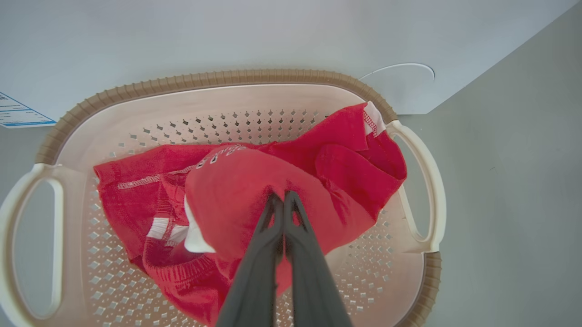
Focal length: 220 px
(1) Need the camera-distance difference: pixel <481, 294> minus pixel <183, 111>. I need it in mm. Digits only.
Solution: 73
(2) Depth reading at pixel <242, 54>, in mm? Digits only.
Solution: 187
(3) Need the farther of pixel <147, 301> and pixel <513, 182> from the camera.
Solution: pixel <513, 182>
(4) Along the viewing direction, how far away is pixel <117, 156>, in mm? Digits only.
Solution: 207
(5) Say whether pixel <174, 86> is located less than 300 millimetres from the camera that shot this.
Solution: yes
